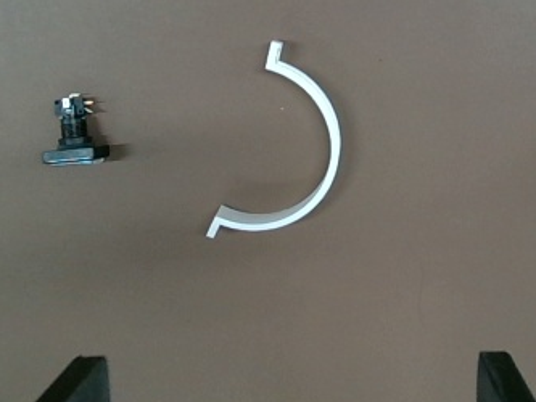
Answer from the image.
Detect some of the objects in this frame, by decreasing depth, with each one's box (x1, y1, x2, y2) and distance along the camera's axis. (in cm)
white curved plastic part: [206, 40, 341, 238], 58.9 cm
black metal connector: [42, 93, 109, 166], 57.2 cm

